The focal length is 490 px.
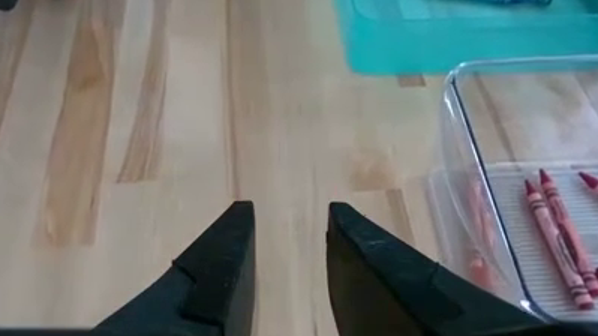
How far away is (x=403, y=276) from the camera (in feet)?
0.244

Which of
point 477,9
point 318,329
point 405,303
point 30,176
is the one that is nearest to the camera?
point 405,303

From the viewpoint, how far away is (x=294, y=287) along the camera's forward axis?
0.319m

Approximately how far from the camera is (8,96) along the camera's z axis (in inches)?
15.03

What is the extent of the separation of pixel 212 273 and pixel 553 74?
44.3 centimetres

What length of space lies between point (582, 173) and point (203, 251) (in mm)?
372

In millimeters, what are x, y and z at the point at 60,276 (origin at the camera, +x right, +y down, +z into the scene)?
(-157, 72, 309)

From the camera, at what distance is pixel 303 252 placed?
0.332 m

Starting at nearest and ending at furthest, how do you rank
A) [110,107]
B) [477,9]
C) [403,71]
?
[110,107]
[403,71]
[477,9]

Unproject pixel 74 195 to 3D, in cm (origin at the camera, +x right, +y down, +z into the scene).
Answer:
(-16.3, 2.0, 34.0)

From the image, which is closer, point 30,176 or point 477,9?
point 30,176

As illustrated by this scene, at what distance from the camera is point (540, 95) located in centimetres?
42.3

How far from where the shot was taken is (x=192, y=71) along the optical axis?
411 mm

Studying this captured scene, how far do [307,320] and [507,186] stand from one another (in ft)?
0.583

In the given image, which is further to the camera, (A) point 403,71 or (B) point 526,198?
(A) point 403,71

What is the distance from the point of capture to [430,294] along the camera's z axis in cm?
7.0

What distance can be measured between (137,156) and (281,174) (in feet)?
0.362

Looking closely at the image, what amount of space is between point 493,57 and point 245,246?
1.283ft

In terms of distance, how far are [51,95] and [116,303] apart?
0.191m

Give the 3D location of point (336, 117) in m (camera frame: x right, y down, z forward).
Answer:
(0.029, -0.041, 0.395)

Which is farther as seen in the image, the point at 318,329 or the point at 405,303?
the point at 318,329

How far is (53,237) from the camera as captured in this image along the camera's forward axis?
322 millimetres

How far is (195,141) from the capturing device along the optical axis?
373mm
